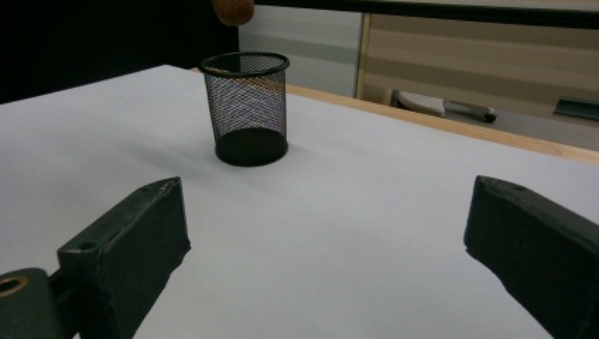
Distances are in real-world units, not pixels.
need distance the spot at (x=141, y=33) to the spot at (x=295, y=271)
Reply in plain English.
The estimated distance from the spot at (x=295, y=271) to the spot at (x=141, y=33) is 1134 millimetres.
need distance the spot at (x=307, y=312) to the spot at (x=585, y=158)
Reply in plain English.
The estimated distance from the spot at (x=585, y=158) to the spot at (x=307, y=312) is 401 millimetres.
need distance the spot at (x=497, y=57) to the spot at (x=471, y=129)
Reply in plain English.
The estimated distance from the spot at (x=471, y=129) to the spot at (x=497, y=57) is 971 millimetres.
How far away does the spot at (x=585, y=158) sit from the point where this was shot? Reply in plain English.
From the viewpoint of this photo, the spot at (x=585, y=158) is 370 millimetres away.
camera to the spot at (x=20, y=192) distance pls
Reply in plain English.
Seen from the camera, the spot at (x=20, y=192) lies at a depth of 281 millimetres.
